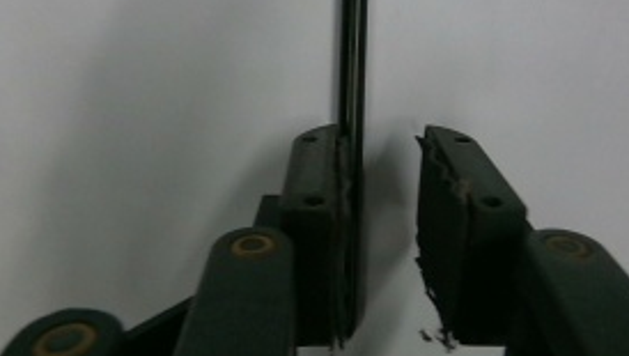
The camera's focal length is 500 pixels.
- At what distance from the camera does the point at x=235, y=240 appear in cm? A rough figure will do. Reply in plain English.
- Maybe 7 cm.
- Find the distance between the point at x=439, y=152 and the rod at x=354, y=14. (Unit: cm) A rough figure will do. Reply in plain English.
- About 4 cm, straight-line.
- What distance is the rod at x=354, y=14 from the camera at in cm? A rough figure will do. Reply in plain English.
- Somewhere near 11 cm.
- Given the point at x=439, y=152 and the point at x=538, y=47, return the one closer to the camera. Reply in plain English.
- Closer: the point at x=439, y=152
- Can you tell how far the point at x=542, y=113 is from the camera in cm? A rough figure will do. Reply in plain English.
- 11 cm, roughly.
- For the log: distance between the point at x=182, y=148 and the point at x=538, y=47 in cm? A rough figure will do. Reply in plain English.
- Estimated: 8 cm.
